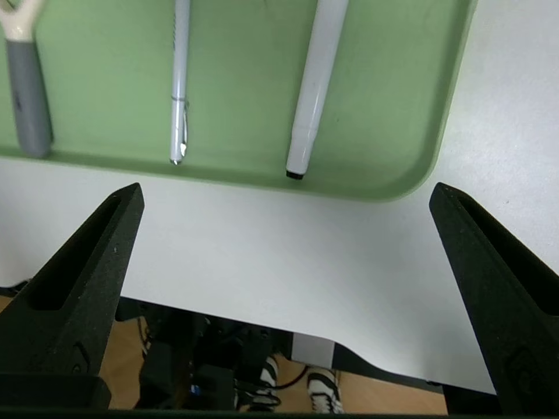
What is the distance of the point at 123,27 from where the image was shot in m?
0.251

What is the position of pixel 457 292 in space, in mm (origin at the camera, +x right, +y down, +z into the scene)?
(130, 61, 287)

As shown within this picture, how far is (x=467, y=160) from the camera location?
0.248 m

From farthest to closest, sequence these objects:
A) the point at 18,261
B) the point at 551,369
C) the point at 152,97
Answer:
the point at 18,261, the point at 152,97, the point at 551,369

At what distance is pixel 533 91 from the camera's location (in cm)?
22.7

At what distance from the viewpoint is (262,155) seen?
269mm

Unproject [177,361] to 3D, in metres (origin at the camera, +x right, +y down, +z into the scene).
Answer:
(-0.117, 0.175, 0.426)

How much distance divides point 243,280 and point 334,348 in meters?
0.189

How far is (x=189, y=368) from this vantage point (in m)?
0.460

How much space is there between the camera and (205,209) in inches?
11.79

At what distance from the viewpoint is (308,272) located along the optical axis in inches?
12.02

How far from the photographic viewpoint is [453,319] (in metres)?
0.296

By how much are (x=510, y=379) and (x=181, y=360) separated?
0.410m

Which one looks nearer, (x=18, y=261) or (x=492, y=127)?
(x=492, y=127)

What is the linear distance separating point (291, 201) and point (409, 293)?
11.5cm

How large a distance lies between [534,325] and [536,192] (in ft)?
0.665

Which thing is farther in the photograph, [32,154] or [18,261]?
[18,261]

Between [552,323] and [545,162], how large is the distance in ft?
0.658

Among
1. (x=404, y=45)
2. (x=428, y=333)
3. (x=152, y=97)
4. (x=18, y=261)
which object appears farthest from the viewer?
(x=18, y=261)

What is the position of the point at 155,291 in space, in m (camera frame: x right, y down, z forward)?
(-0.116, 0.076, 0.346)

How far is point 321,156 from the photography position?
0.262 metres

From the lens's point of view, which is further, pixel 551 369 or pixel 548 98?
pixel 548 98

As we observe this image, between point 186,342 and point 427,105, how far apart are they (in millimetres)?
363
